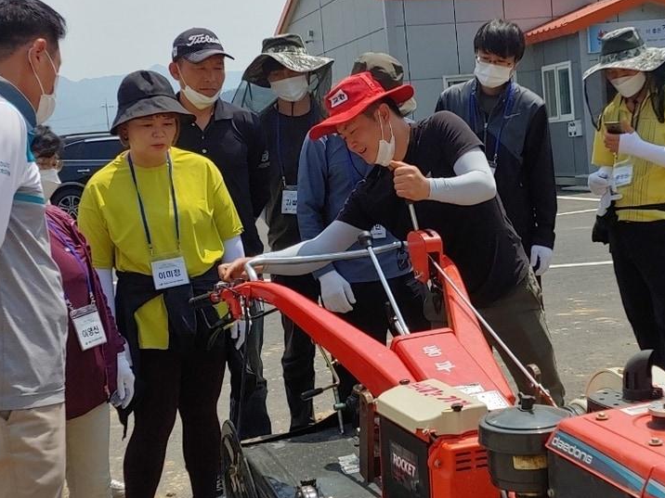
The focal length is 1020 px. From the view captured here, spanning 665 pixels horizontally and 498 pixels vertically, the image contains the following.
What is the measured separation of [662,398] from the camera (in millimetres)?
2367

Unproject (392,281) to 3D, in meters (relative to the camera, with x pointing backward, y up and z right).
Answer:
(-4.51, -0.14, 0.27)

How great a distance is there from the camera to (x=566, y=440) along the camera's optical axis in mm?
2180

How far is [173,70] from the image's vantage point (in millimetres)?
4999

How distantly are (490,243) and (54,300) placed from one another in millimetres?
1639

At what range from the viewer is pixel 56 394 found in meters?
2.84

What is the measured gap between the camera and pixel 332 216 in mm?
4703

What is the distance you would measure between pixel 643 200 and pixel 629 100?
0.55 meters

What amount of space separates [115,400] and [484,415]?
1963 mm

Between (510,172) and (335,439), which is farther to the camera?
(510,172)

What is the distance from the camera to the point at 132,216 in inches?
168

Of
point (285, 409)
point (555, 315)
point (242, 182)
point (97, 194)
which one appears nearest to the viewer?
point (97, 194)

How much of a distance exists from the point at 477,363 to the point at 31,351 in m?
1.22

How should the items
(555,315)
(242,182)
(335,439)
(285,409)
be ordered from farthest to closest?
(555,315)
(285,409)
(242,182)
(335,439)

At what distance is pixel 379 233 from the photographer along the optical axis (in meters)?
3.67

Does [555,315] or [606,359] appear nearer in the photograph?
[606,359]

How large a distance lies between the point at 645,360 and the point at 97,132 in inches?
671

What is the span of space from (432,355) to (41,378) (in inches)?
42.1

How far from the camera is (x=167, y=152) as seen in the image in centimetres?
429

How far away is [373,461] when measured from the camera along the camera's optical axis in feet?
9.66

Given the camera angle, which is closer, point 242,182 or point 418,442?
point 418,442

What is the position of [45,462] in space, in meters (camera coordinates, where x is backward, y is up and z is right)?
(-2.80, -0.56, -0.75)

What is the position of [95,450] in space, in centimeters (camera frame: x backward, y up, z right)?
(-390, -74, -87)
